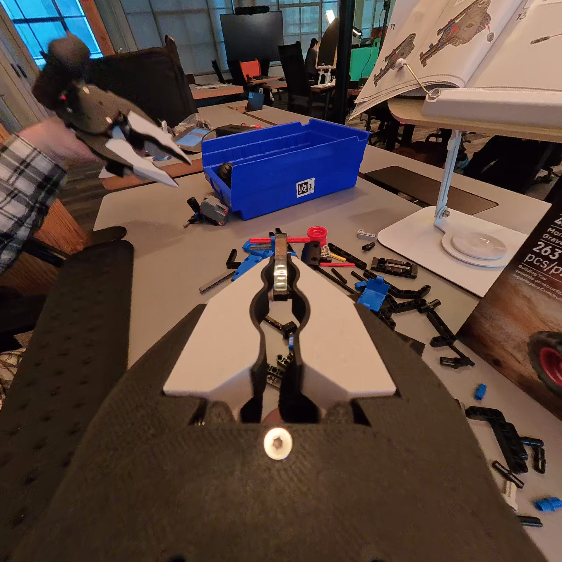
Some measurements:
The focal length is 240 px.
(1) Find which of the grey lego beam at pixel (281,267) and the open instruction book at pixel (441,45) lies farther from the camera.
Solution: The open instruction book
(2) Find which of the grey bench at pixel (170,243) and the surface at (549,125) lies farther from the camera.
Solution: The grey bench at pixel (170,243)
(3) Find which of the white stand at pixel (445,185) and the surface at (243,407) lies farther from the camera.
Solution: The white stand at pixel (445,185)
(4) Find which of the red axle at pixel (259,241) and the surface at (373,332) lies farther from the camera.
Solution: The red axle at pixel (259,241)
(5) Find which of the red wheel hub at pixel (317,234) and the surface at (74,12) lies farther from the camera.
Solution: The surface at (74,12)
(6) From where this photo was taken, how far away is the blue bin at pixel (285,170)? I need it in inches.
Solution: About 16.3 inches
